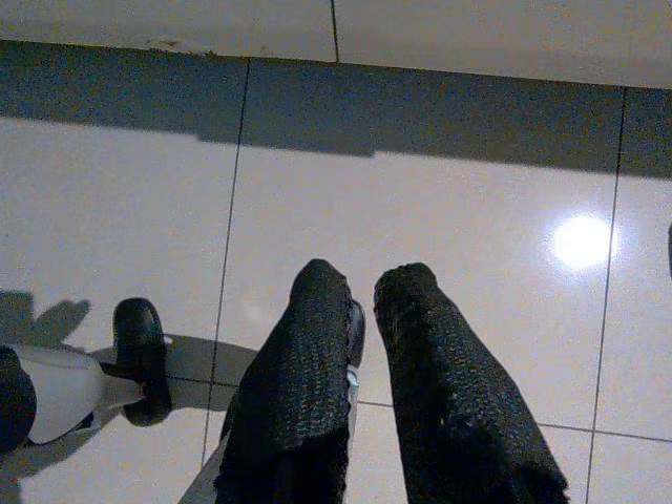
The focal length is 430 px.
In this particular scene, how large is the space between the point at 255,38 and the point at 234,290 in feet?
1.170

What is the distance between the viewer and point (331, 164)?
2.138ft

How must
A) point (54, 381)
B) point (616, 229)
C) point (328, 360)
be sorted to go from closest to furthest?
point (328, 360)
point (54, 381)
point (616, 229)

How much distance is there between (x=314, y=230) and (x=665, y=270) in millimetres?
522

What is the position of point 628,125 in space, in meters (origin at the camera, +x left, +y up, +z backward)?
(-0.439, 0.179, -0.633)

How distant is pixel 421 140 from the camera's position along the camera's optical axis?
25.39 inches

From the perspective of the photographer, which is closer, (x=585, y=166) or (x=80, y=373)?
(x=80, y=373)

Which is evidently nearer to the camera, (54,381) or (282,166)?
(54,381)

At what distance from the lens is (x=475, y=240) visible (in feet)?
2.086

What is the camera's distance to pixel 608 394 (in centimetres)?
61.6

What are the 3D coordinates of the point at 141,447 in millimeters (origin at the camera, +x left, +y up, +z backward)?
(297, -311, -648)

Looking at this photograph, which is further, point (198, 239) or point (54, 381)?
point (198, 239)

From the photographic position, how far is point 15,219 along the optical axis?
2.235 feet

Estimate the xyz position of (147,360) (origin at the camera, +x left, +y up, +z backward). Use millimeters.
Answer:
(276, -170, -623)

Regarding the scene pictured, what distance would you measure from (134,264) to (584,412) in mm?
713

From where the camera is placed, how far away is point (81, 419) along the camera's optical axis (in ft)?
1.411

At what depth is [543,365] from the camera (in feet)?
2.046

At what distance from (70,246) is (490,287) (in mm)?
656

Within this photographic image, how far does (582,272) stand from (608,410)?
0.665 ft

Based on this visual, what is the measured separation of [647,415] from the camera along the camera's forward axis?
0.610 metres

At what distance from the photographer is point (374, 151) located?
2.127 feet

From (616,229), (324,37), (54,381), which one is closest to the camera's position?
(54,381)

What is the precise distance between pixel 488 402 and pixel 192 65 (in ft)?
2.389
